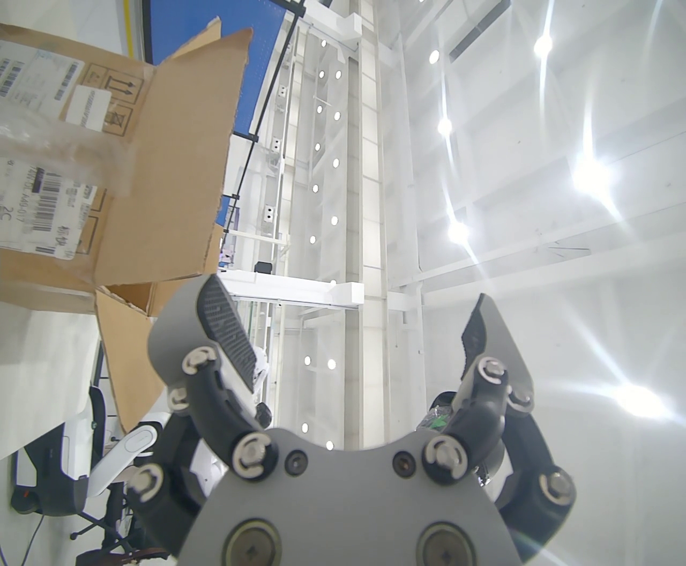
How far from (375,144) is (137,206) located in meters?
5.790

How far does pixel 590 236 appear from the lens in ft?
9.845

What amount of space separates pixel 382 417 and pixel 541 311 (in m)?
3.340

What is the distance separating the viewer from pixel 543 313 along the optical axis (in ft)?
10.819

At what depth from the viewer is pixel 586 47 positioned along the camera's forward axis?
265.3cm

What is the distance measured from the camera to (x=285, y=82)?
6346 millimetres

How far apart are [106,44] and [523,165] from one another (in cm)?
433.0

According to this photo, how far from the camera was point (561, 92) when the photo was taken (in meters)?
2.949

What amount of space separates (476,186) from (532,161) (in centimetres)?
77.6

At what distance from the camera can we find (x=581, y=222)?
296.9 centimetres

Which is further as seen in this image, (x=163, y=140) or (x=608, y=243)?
(x=608, y=243)

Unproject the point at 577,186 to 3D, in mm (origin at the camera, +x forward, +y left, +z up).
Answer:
(2959, -2771, 1189)

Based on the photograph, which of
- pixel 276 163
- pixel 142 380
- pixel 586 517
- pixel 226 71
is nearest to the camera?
pixel 226 71

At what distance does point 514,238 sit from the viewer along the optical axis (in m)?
3.564

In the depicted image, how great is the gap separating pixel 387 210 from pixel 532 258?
2.724m

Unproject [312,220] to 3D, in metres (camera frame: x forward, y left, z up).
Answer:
(6.548, 0.950, 1.613)

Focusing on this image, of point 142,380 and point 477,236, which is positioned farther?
point 477,236

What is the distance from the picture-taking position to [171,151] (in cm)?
19.8

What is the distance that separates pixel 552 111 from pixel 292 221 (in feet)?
17.767

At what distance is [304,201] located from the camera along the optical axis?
661.0 cm

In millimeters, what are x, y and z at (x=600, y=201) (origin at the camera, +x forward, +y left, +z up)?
(2796, -2927, 964)

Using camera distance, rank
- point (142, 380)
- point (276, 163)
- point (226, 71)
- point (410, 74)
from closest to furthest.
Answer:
point (226, 71)
point (142, 380)
point (410, 74)
point (276, 163)
